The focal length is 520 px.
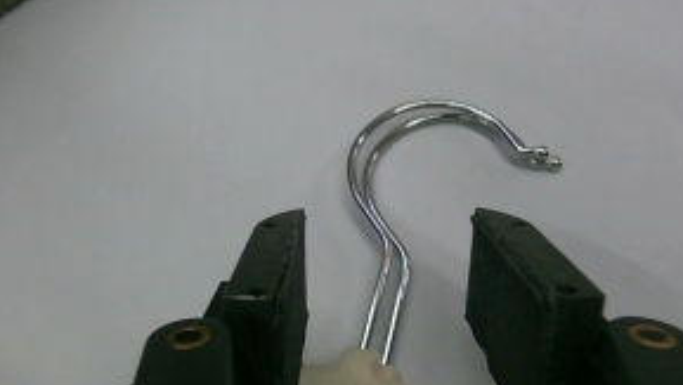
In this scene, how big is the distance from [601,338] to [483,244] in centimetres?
2.8

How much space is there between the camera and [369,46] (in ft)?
0.576

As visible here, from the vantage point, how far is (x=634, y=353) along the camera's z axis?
6.2 centimetres

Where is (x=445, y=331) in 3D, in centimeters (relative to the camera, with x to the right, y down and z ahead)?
(2.5, 3.3, 11.9)

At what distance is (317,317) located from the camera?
0.413ft

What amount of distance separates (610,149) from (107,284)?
14.2 centimetres

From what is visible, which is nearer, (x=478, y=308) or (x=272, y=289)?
(x=272, y=289)

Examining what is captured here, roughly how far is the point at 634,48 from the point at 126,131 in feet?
0.534

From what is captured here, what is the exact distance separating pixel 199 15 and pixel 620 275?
0.548 feet

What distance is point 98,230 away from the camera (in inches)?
5.92

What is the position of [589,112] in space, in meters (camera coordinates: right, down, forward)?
(0.071, -0.023, 0.147)

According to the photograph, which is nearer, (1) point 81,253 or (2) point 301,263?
(2) point 301,263

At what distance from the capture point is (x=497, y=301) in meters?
0.085

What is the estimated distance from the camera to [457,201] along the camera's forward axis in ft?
0.452

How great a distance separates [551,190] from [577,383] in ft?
0.245

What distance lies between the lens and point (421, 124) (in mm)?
154

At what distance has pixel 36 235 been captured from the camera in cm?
15.3

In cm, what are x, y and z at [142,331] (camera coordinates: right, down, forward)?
(-5.1, 3.6, 13.1)

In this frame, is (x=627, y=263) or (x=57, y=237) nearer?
(x=627, y=263)

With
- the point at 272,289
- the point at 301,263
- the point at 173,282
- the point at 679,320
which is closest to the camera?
the point at 272,289

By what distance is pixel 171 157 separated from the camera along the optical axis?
6.36 inches

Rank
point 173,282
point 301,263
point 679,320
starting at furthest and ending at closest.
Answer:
1. point 173,282
2. point 679,320
3. point 301,263

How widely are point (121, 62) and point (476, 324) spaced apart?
0.155 m
